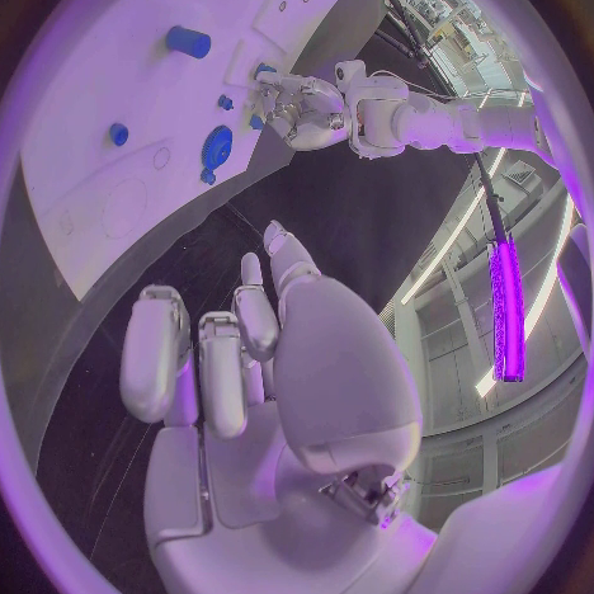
Question: Need to know how much deeper the spot at (281, 211) is than the spot at (277, 156). (in inches) Round it.
Answer: Just about 19 inches.

Question: Am I right that the spot at (356, 257) is closer to the camera than the spot at (373, 201), or not? Reply YES or NO.
Answer: NO

Question: Locate a round blue knob with one point.
Answer: (217, 145)

